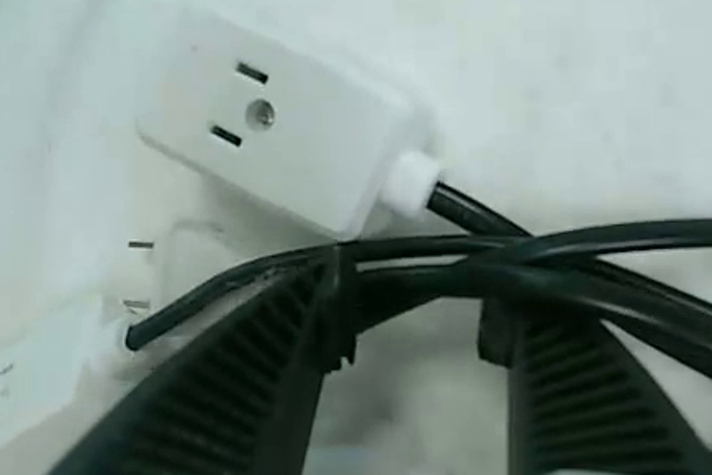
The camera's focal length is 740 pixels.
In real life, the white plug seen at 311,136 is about 0.052 metres long.
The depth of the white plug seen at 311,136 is 0.122 metres.
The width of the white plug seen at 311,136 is 0.027 metres.
